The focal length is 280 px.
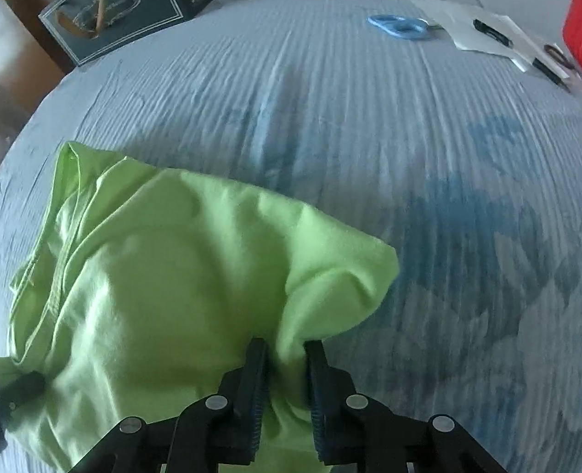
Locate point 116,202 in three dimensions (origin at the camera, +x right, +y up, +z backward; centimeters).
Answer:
(-10.8, 2.5, -15.2)

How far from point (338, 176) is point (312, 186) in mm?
16

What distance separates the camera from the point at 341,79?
0.187 m

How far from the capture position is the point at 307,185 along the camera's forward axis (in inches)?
5.97

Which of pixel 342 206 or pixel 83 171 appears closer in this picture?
pixel 342 206

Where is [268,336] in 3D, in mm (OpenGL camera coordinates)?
(-10, -43, -116)

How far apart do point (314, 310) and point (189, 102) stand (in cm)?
19.9

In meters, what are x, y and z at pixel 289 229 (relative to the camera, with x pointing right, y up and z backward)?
(-0.001, 0.003, -0.131)

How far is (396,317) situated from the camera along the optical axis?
4.61 inches

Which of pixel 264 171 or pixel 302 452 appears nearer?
pixel 302 452

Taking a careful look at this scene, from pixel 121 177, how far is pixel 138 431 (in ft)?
0.516

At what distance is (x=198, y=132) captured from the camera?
18.8cm

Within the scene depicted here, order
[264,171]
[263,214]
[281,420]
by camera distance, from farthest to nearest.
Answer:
[264,171], [263,214], [281,420]

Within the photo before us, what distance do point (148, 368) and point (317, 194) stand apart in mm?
119

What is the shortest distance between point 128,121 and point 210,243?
7.15 inches

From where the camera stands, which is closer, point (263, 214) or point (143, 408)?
point (143, 408)

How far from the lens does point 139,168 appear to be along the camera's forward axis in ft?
0.544

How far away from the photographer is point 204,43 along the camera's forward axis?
0.844ft

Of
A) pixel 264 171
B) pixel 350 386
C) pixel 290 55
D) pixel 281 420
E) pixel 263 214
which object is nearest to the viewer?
pixel 350 386

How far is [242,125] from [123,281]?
0.126m

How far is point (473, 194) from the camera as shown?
13.4 cm

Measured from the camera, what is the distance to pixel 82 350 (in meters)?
0.115

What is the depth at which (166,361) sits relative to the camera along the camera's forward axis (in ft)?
0.347
